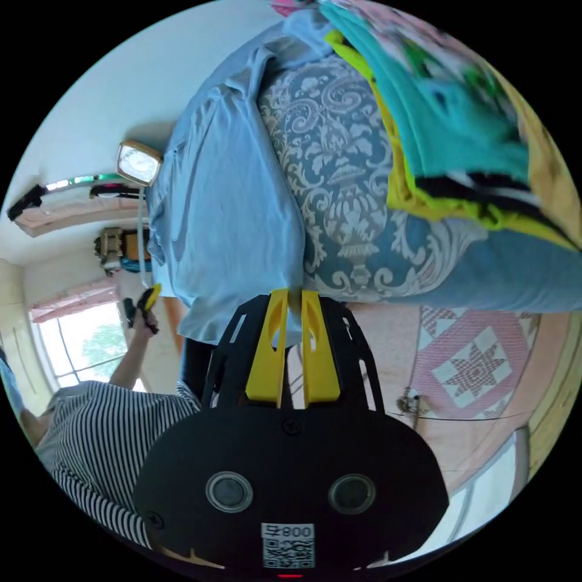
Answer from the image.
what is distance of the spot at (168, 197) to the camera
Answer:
0.679 meters.
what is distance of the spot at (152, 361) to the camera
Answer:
2.844 meters.
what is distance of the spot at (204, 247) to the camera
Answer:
0.469 meters.
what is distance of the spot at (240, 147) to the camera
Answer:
0.298 meters.
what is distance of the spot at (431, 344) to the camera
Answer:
0.656 meters.
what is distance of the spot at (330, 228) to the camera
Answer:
0.221 meters.
